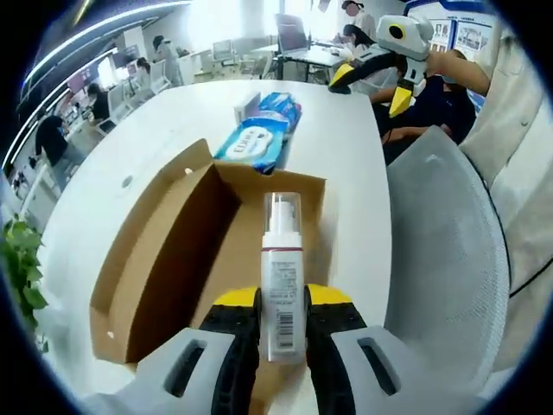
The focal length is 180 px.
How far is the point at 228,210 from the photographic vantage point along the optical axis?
284mm

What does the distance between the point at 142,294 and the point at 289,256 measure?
16.2 centimetres

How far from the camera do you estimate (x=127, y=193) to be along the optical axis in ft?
1.049

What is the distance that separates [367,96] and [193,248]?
0.813m

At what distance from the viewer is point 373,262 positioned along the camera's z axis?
0.240 metres

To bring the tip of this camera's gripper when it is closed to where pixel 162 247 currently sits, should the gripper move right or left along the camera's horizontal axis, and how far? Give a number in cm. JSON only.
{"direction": "left", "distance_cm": 12.8}

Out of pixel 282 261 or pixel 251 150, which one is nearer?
pixel 282 261

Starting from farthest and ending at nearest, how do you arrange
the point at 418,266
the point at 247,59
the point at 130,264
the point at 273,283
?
the point at 247,59, the point at 418,266, the point at 130,264, the point at 273,283

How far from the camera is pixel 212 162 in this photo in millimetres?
231

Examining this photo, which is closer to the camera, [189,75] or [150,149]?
[150,149]

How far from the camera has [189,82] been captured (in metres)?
2.930

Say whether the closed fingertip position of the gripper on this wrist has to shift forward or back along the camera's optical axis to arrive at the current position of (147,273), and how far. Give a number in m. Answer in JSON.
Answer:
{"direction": "forward", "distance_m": 0.020}

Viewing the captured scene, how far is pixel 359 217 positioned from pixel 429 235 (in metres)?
0.138

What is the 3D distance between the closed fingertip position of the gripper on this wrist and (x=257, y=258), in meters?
0.128

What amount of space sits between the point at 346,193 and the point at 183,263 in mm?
281

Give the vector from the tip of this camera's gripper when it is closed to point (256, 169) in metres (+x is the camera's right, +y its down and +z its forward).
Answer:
(-0.031, -0.096, 0.100)

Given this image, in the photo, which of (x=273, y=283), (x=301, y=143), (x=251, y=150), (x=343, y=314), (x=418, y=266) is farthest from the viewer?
(x=301, y=143)

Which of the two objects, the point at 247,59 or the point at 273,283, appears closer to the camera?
the point at 273,283

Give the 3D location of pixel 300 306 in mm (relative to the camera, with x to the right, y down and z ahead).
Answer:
(10, 60, 97)

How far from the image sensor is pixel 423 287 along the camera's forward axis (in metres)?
0.195

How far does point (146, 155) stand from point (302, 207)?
1.521ft

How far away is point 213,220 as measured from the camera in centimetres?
25.4

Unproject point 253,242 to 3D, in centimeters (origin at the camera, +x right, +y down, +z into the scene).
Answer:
(-4.3, 5.3, 25.9)

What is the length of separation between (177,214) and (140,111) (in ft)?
2.989

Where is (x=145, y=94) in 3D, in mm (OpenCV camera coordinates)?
(-2153, -1739, 1832)

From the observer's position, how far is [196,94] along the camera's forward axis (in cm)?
64.0

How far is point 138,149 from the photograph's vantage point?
0.422 m
